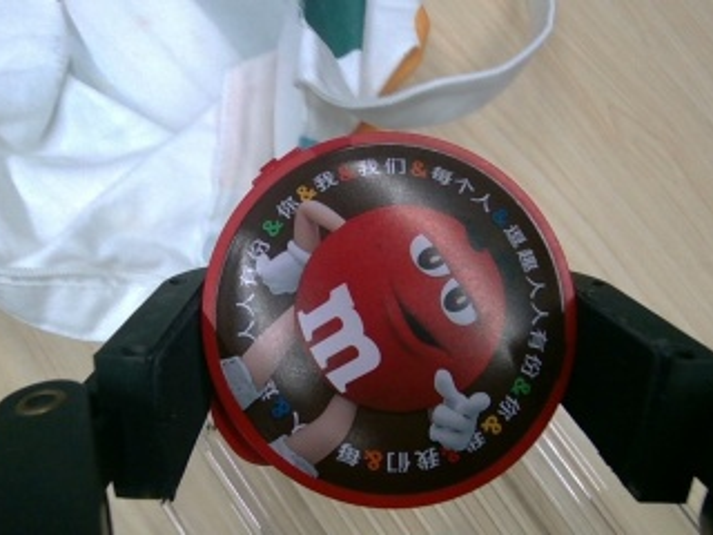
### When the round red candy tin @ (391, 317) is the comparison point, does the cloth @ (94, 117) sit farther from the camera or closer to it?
farther

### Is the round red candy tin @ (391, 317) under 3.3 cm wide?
no

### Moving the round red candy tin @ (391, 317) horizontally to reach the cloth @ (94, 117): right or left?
left

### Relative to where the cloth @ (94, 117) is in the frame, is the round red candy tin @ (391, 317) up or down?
down

